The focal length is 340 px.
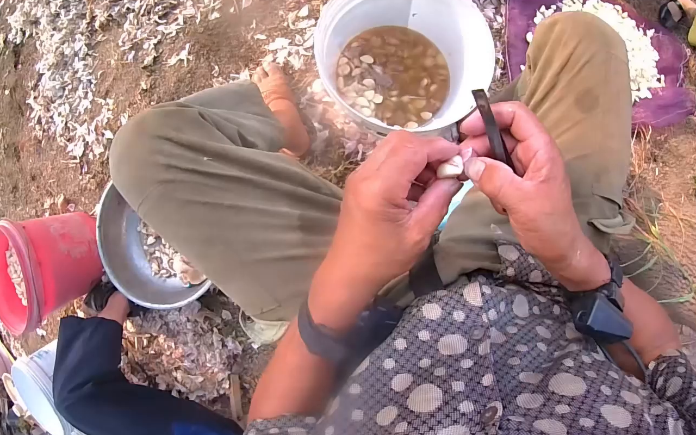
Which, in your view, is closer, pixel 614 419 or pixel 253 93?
pixel 614 419

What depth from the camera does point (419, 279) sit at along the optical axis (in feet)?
1.113

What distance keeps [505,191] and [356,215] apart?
0.369 feet

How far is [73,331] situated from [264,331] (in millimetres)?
599

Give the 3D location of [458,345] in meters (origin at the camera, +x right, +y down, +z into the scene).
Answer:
(0.090, 0.101, 0.247)

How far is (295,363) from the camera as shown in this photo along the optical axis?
30.0cm

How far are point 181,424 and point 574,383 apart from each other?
30.00 inches

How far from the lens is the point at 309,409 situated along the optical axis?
293 millimetres

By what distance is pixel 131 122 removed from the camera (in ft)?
0.934

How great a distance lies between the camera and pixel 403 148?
0.240 m

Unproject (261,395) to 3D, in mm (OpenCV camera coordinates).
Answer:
(-93, 190, 316)

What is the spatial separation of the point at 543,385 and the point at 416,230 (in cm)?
15.3

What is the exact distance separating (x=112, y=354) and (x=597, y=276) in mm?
934

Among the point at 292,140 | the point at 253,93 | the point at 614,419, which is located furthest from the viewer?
the point at 292,140

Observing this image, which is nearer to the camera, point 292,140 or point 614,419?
point 614,419

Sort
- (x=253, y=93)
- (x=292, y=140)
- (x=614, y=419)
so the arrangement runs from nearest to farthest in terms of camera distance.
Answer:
1. (x=614, y=419)
2. (x=253, y=93)
3. (x=292, y=140)

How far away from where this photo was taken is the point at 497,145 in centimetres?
24.1

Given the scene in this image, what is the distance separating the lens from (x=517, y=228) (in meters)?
0.232

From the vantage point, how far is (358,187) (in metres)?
0.248

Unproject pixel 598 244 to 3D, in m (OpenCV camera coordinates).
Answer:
(0.307, 0.024, 0.326)

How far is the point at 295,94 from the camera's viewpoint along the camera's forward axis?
2.532 feet

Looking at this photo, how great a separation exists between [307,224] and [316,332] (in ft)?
0.419
